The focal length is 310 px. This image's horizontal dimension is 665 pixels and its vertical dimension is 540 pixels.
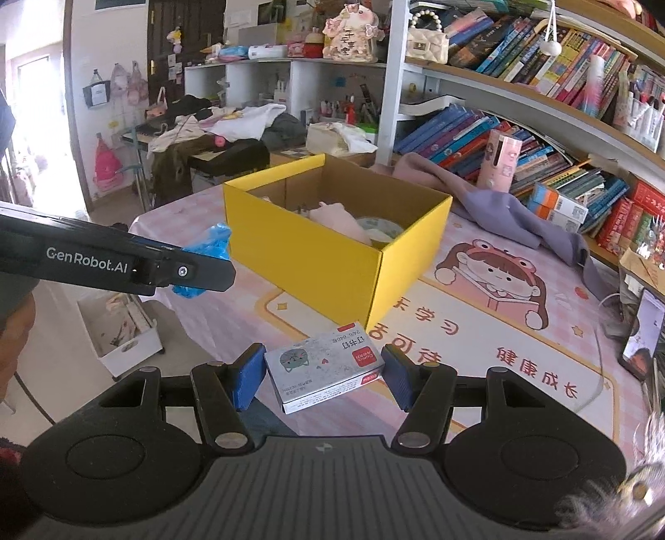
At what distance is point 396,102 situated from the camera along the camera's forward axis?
675 mm

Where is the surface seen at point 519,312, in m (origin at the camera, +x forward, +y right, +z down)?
(0.394, 0.295, 0.053)

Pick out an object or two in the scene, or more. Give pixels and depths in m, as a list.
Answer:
- purple cloth (498, 207): 0.558 m
- pink cylinder (501, 162): 0.576 m
- small grey staple box (324, 366): 0.128 m
- pink cartoon mat (519, 332): 0.362 m
- white bin (121, 332): 1.106 m
- yellow box (332, 258): 0.311 m

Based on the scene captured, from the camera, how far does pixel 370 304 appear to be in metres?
0.310

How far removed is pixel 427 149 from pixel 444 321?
22.68 inches

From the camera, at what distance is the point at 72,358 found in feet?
3.379

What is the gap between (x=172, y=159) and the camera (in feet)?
2.734

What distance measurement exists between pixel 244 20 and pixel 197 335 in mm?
1529

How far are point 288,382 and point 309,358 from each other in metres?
0.015

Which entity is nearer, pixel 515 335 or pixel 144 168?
pixel 515 335

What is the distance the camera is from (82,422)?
0.163 feet

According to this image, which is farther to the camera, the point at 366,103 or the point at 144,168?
the point at 144,168

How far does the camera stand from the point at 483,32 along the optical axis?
1.618 ft

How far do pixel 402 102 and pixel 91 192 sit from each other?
2.538 meters

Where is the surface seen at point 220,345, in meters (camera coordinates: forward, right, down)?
(0.447, -0.154, 0.104)

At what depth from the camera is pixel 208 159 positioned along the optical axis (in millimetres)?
793

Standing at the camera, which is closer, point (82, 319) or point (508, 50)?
point (508, 50)

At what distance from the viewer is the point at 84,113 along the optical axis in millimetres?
1633
